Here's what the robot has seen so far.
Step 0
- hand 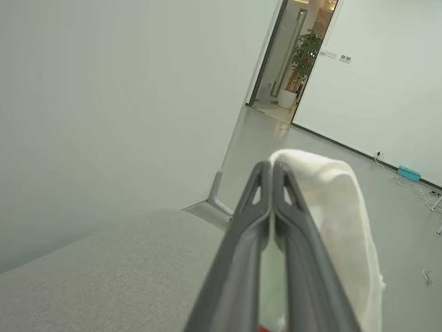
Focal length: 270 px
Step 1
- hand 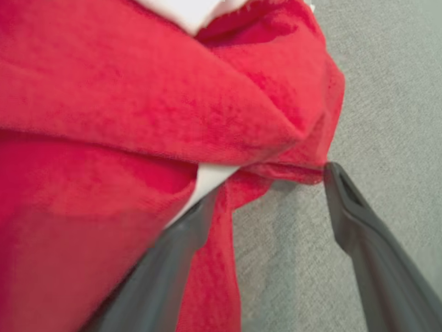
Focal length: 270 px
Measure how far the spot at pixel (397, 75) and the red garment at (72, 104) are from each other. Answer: Roughly 9.0 inches.
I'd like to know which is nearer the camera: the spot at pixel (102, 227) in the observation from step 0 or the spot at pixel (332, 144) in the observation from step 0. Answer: The spot at pixel (102, 227) in the observation from step 0.
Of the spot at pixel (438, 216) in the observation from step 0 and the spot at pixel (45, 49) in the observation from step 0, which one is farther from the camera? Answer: The spot at pixel (438, 216) in the observation from step 0.
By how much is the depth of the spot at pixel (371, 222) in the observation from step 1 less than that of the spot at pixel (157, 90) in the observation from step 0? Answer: 30.0 inches.
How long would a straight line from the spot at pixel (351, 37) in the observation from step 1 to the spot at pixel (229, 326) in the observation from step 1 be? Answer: Roughly 7.7 inches.
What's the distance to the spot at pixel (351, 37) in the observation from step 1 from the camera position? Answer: Roughly 7.1 inches.
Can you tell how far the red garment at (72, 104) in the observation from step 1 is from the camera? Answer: Roughly 2.4 inches.
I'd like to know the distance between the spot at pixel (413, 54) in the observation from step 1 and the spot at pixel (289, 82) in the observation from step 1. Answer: Roughly 8.8 inches.
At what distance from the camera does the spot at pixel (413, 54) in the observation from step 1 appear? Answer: Roughly 8.7 inches.
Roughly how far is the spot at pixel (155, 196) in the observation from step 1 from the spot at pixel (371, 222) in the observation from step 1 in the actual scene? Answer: Roughly 2.3 inches.
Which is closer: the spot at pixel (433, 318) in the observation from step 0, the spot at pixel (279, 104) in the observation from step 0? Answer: The spot at pixel (433, 318) in the observation from step 0.
